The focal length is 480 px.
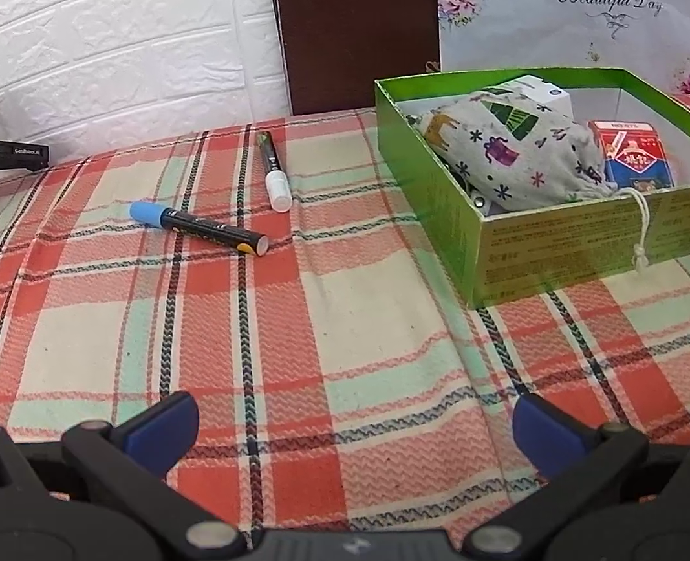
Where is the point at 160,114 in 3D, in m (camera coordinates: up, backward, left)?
(0.191, -0.505, 0.213)

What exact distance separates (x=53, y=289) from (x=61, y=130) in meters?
0.28

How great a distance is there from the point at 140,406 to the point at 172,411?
0.15 meters

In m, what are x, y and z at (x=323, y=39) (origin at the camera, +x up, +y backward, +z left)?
(0.255, -0.466, 0.023)

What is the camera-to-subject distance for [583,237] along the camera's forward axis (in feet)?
0.84

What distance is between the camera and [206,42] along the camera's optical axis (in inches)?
18.18

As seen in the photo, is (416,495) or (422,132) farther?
(422,132)

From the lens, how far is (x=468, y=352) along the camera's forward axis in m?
0.25

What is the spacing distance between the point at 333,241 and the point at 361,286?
0.05 metres

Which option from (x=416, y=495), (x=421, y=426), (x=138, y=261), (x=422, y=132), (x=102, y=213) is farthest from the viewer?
(x=102, y=213)

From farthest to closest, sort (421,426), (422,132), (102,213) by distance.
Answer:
(102,213), (422,132), (421,426)

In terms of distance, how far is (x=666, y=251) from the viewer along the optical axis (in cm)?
28.7

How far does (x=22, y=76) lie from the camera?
432 millimetres

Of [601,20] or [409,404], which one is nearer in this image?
[409,404]

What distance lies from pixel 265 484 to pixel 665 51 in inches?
26.98

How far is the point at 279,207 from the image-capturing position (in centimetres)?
36.3

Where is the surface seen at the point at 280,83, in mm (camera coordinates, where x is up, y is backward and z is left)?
(220, -507, 72)

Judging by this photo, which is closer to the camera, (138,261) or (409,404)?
(409,404)

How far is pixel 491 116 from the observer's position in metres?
0.29

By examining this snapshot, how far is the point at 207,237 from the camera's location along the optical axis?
342mm

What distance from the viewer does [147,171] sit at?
43.9 cm

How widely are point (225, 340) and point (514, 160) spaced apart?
8.10 inches

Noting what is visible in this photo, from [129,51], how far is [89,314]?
1.044 feet
